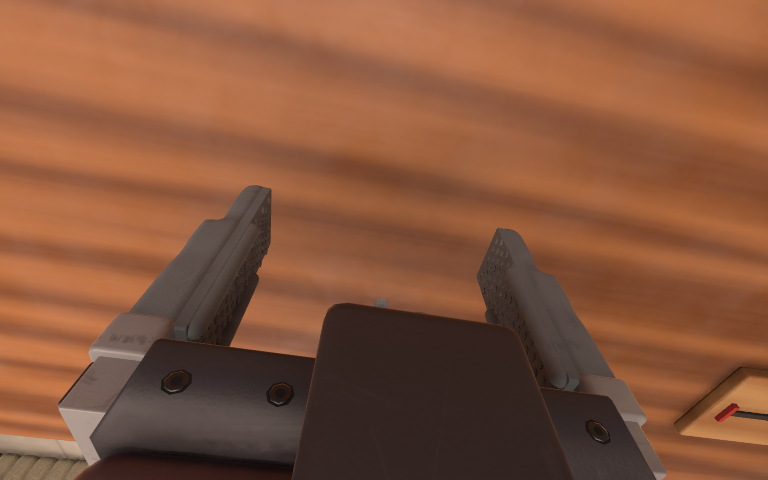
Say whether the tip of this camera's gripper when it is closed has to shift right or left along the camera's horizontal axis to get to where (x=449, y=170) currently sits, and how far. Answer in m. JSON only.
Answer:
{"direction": "right", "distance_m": 0.038}

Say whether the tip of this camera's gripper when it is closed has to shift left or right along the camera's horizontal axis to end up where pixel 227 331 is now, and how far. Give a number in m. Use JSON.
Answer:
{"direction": "left", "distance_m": 0.048}

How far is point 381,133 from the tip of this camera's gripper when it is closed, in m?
0.06

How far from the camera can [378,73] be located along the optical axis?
6.94 inches

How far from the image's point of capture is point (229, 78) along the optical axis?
0.18 m

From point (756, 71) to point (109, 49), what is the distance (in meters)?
0.31

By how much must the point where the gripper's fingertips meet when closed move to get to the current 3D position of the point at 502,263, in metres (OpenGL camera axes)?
(0.048, -0.011, 0.015)

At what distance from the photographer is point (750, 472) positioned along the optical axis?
0.40 m

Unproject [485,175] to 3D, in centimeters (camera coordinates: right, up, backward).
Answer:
(5.8, 3.7, -20.6)

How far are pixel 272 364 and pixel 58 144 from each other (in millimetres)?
216

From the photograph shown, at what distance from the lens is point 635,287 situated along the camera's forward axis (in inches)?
9.89

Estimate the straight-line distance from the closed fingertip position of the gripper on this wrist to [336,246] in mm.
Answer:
81

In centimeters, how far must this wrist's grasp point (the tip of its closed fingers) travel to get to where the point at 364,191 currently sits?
6.0

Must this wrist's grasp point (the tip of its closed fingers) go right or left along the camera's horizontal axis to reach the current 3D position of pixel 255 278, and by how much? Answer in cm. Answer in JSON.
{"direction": "left", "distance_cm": 4.7}

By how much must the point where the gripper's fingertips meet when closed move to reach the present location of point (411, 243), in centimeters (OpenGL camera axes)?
(1.9, -0.4, -7.4)

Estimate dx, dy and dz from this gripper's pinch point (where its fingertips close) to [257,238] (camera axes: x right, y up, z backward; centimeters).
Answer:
(-4.6, -0.2, 2.5)

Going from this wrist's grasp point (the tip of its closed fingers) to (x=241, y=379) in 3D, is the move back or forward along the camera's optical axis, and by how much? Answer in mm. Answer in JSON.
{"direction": "back", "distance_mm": 93}

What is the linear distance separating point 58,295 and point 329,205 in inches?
8.42

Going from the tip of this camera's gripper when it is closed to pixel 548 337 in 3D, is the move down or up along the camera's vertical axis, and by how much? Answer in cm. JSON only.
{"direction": "down", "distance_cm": 3.0}

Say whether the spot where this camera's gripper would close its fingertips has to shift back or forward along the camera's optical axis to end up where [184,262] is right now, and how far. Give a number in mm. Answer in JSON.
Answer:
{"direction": "back", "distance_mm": 58}
